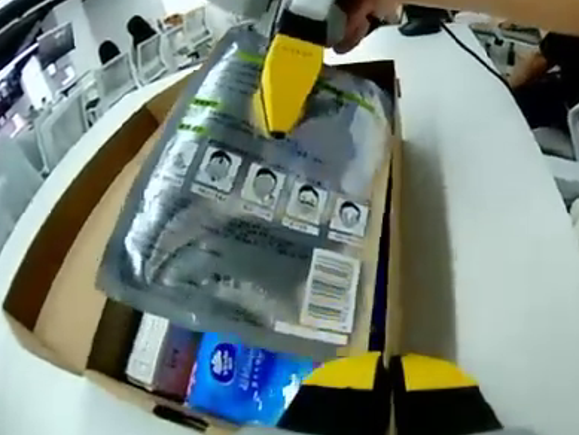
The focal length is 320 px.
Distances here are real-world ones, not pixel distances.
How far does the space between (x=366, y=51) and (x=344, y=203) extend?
0.522m

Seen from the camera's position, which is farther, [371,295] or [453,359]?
[453,359]

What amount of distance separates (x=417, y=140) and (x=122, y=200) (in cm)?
29.6

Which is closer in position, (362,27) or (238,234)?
(238,234)

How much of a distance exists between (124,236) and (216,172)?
0.050m

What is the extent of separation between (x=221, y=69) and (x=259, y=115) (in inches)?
1.43

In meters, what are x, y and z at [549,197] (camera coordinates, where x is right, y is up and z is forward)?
(0.218, 0.019, 0.199)

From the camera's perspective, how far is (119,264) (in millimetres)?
117

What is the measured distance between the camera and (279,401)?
0.116 metres

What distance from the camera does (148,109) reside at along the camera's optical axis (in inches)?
14.10

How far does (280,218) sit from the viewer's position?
0.137m

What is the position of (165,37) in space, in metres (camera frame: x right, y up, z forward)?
(-1.504, 1.899, 2.870)

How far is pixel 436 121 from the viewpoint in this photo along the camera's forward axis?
1.040ft

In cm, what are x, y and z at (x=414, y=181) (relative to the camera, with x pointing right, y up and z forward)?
(11.1, 3.3, 26.3)

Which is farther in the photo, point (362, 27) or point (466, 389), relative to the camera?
point (362, 27)

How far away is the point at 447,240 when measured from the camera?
211mm

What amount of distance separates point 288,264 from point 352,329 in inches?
1.52

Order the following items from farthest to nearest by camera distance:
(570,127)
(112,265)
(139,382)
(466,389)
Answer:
(570,127), (139,382), (112,265), (466,389)

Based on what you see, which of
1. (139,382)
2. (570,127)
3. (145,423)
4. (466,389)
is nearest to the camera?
(466,389)

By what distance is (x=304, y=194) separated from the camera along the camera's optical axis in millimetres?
142

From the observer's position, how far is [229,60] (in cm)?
15.2

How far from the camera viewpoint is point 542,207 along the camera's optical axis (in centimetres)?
19.6

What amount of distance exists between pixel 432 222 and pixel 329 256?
0.132 meters
